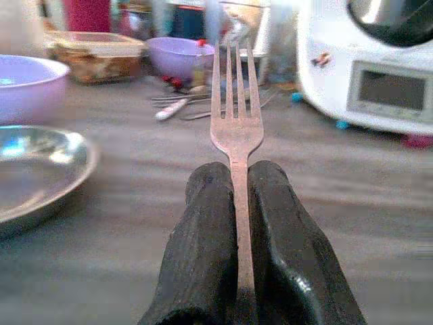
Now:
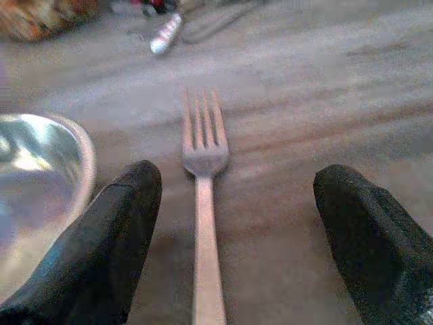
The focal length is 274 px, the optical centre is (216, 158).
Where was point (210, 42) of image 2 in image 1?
[196, 123]
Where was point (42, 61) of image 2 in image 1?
[85, 99]
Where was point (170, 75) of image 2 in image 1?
[161, 135]
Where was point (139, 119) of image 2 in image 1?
[132, 154]
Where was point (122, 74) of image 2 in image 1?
[132, 125]
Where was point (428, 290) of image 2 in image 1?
on the gripper
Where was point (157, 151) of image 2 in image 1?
[135, 173]
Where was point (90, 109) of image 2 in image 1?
[105, 139]
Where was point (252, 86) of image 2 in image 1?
[206, 157]
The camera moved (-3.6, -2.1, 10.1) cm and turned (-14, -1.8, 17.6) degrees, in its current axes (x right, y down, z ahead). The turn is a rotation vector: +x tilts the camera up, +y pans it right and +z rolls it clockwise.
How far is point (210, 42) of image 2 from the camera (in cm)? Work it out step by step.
In image 1: (196, 123)
Lens distortion: small
Without the rotation = (196, 123) rotated by (14, 1.8, -17.6) degrees = (183, 60)
Disparity in x = 183 - 210 = -27 px
Pixels from centre = 183 - 216 = -33 px
Depth = (focal length * move right - pixels from centre * move ahead) / disparity = (274 * (-3.6) - (-33) * 10.1) / (-27) = (-986.4 - (-333.3)) / (-27) = -653.1 / (-27) = 24.2 cm
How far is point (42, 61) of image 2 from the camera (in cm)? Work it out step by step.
In image 1: (85, 99)
Lens distortion: small
Without the rotation = (85, 99) rotated by (14, 1.8, -17.6) degrees = (64, 72)
Disparity in x = 64 - 42 = 22 px
Pixels from centre = 64 - 216 = -152 px
Depth = (focal length * move right - pixels from centre * move ahead) / disparity = (274 * (-3.6) - (-152) * 10.1) / 22 = (-986.4 - (-1535.2)) / 22 = 548.8 / 22 = 24.9 cm
